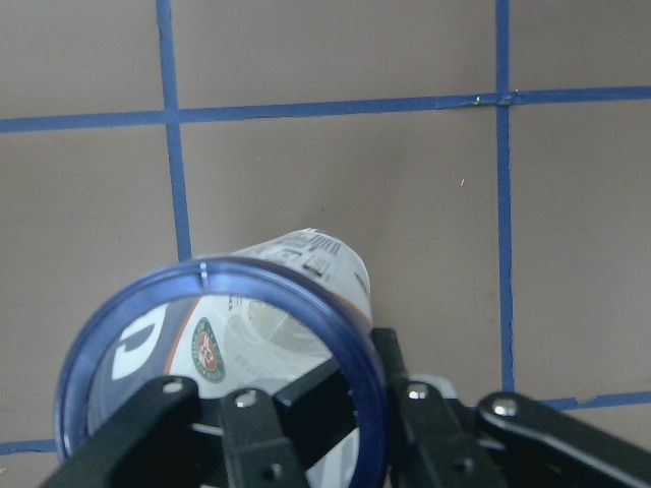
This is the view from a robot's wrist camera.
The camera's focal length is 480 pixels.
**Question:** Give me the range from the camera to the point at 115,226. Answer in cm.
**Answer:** 34.4 cm

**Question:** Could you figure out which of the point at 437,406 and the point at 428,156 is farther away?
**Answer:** the point at 428,156

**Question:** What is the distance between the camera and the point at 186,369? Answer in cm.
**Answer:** 17.6 cm

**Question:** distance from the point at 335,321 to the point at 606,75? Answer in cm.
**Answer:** 33.6 cm

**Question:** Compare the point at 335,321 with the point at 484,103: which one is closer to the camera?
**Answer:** the point at 335,321

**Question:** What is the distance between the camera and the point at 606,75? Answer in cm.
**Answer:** 35.2 cm

